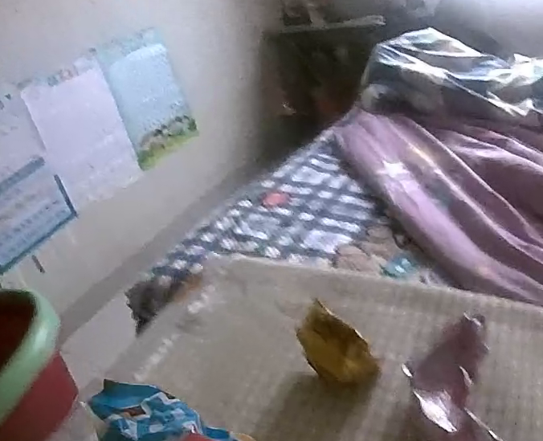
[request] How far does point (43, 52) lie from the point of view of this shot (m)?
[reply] The depth is 1.61 meters.
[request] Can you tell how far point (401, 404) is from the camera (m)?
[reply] 0.30 meters or so.
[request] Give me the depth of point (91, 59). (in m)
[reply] About 1.79 meters.
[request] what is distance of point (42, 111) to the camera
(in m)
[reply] Maybe 1.63 meters.
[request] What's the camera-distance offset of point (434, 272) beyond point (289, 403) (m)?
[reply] Around 0.65 meters deeper.
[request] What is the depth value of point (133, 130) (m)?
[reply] Around 1.99 meters.
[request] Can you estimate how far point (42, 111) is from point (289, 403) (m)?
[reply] Just about 1.64 meters.
